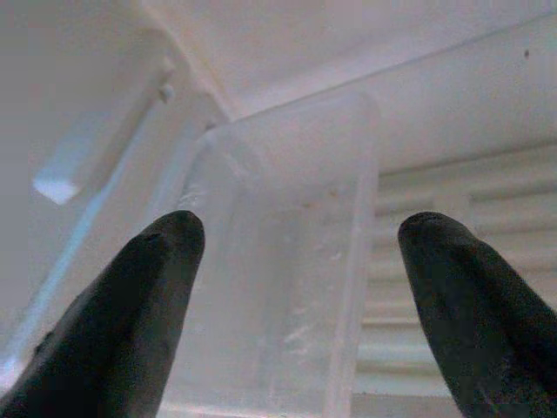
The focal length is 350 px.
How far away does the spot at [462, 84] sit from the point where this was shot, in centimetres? Approximately 25.0cm
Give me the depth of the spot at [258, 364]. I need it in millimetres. Approximately 299mm
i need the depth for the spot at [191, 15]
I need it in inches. Approximately 9.5in
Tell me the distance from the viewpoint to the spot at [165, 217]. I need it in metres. Approximately 0.091m
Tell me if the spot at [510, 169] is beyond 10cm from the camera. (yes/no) Yes
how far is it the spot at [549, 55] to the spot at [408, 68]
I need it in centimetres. Approximately 8.5cm
